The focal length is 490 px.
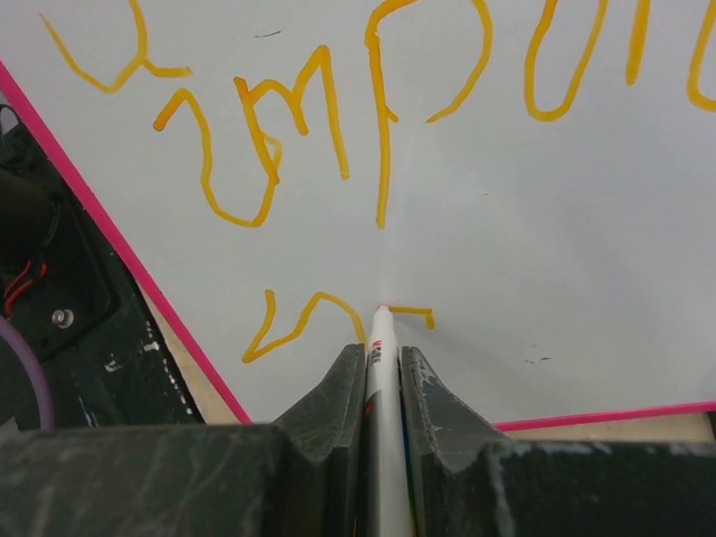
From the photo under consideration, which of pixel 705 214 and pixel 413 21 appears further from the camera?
pixel 705 214

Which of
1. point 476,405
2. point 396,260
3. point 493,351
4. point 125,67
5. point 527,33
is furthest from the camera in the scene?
point 476,405

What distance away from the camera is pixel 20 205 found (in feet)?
1.116

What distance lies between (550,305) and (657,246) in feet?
0.140

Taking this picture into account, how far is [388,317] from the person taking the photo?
158 millimetres

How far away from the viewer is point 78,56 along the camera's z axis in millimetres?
150

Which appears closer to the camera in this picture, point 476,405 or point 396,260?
point 396,260

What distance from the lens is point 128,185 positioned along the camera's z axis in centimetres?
17.5

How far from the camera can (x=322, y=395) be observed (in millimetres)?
101

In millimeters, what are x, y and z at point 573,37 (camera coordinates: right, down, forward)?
(58, -63, 128)

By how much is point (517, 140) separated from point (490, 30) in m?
0.033

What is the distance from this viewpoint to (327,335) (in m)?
0.207

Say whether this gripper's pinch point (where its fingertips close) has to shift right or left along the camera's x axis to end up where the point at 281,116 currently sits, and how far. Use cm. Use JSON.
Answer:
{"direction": "left", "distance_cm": 3.2}

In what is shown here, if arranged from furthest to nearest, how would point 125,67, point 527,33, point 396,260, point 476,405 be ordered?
point 476,405 → point 396,260 → point 125,67 → point 527,33

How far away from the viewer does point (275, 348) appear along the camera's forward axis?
0.706 feet

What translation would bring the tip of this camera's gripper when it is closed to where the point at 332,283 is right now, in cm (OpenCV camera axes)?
(-1.8, -2.2, 4.3)

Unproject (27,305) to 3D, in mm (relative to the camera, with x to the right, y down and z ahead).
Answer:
(-232, 27, 355)

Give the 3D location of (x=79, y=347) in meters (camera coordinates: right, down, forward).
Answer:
(-0.189, 0.054, 0.343)

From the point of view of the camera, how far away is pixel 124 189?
176 millimetres

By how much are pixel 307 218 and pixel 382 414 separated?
0.288 feet

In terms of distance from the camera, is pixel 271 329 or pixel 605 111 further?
pixel 271 329

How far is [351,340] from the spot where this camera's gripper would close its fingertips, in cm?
6.1

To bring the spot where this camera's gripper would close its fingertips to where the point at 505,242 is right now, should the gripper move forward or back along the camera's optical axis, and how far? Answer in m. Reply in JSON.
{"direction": "forward", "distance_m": 0.022}

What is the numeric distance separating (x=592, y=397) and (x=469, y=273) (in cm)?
9.0

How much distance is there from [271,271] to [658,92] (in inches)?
5.60

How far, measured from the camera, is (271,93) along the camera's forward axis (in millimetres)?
150
